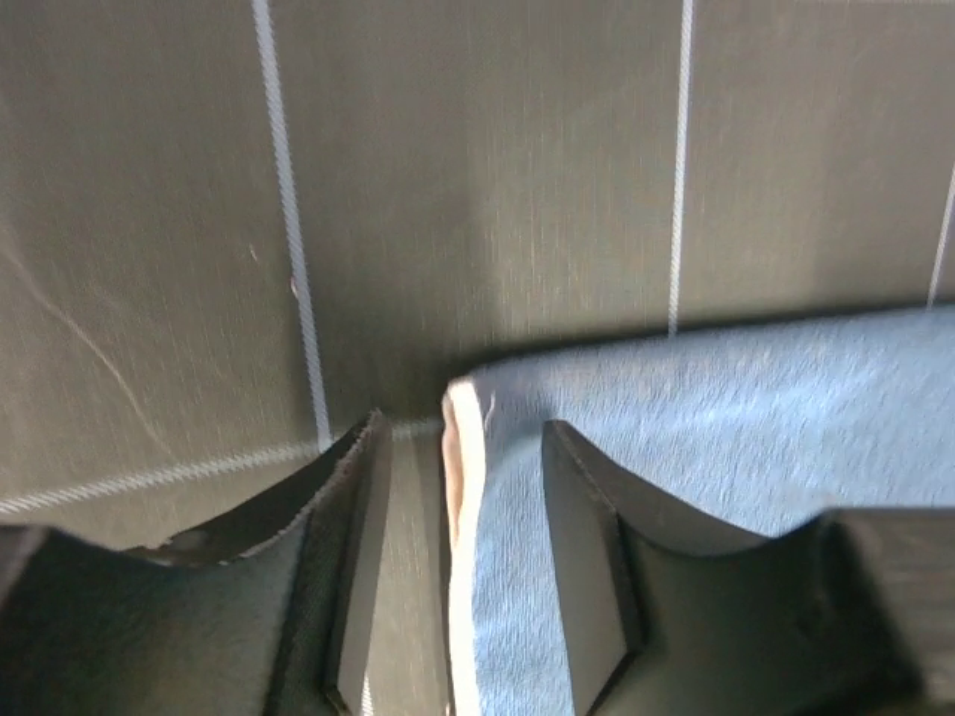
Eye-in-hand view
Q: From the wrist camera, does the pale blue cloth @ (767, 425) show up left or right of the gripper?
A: right
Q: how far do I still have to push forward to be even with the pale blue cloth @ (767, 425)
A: 23 mm
